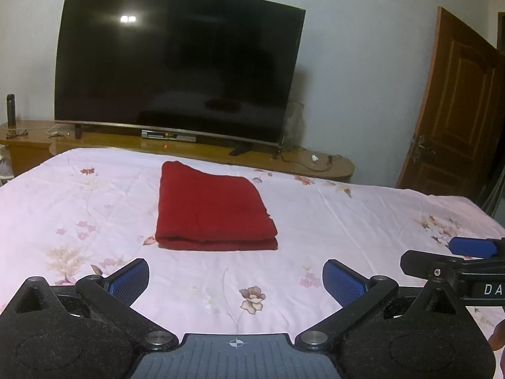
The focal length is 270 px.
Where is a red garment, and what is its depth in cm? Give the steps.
Location: (204, 210)
Edges: (158, 203), (267, 213)
Apparent size = √((267 - 158)² + (213 - 203)²) = 109 px
Real size ≈ 23.3 cm
Distance from the camera = focal length · real size / apparent size = 270 · 23.3 / 109 = 57.7 cm
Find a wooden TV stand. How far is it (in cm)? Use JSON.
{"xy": [33, 148], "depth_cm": 106.6}
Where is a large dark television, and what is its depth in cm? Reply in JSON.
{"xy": [160, 60], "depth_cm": 106.2}
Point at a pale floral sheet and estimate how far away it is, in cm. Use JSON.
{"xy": [81, 214], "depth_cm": 46.3}
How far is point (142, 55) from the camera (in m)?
1.039
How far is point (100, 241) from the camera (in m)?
0.411
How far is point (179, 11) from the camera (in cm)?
96.0
